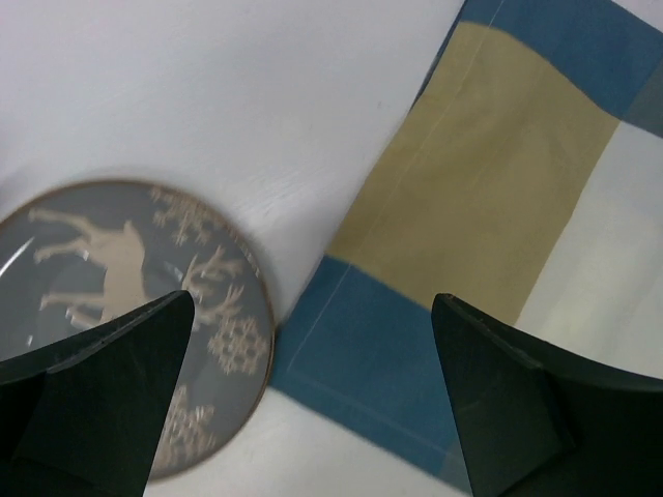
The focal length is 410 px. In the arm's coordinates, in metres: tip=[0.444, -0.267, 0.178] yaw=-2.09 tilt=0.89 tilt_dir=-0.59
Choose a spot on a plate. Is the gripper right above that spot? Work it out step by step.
Plate: pixel (94, 300)
Where the gripper would land: (302, 277)
Offset right in the image: about -0.150 m
Offset up in the image: about -0.018 m
Image right, in the arm's axes = (cos(yaw), sin(yaw)) = (cos(-2.09), sin(-2.09)) = (-0.496, -0.868)
Image up, in the arm's axes = (-sin(yaw), cos(yaw)) = (0.868, -0.496)
Move = offset right * image right + offset up * image up = -0.150 * (-0.496, -0.868) + (-0.018) * (0.868, -0.496) = (0.059, 0.139) m
Goal = tip + move = (0.444, -0.267) + (0.059, 0.139) = (0.503, -0.128) m
Length of the move = sqrt(0.059^2 + 0.139^2) = 0.151 m
Lined up (within 0.02 m)? 0.151 >= 0.02, so no
